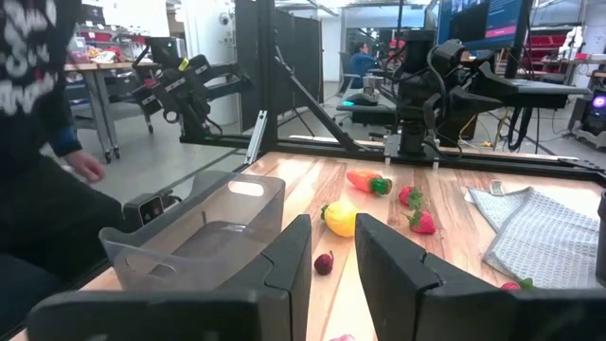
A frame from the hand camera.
distance from camera to the lemon at (x=340, y=218) (mm) ... 416
the tupperware at (x=204, y=238) distance from viewpoint (mm) ... 436
distance camera to the carrot at (x=365, y=180) (mm) ... 573
the spot at (x=543, y=212) camera distance (mm) ... 492
sensor-to-spot at (x=330, y=64) distance (mm) ... 4843
nearest pick (the spot at (x=536, y=224), the spot at (x=336, y=37)) ... spot at (x=536, y=224)
